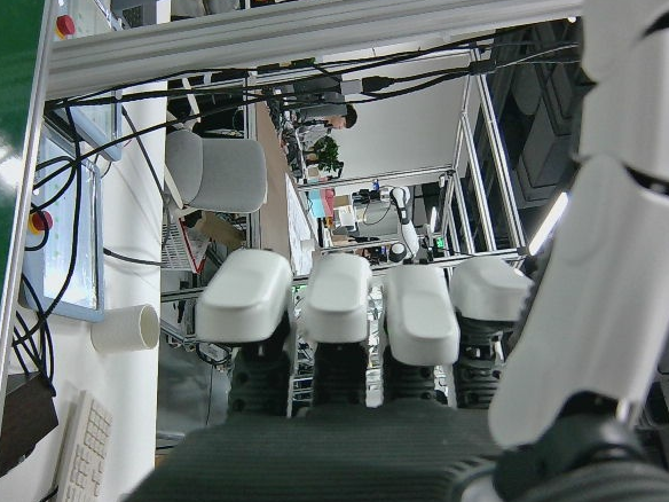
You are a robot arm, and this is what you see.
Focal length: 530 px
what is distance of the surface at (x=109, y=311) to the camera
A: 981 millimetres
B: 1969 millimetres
A: 981 millimetres
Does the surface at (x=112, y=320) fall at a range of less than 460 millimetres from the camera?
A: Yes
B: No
B: No
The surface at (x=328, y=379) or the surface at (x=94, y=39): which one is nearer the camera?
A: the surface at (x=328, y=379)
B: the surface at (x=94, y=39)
A: the surface at (x=328, y=379)
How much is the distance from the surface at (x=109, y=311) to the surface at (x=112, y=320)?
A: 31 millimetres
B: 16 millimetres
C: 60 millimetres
A: 31 millimetres
